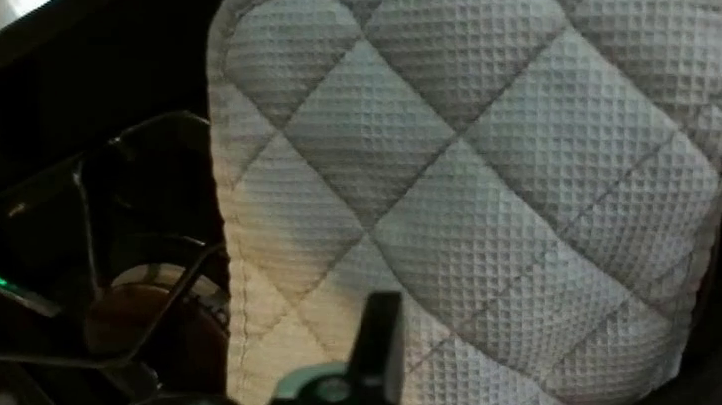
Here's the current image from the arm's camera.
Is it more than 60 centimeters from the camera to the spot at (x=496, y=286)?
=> No.
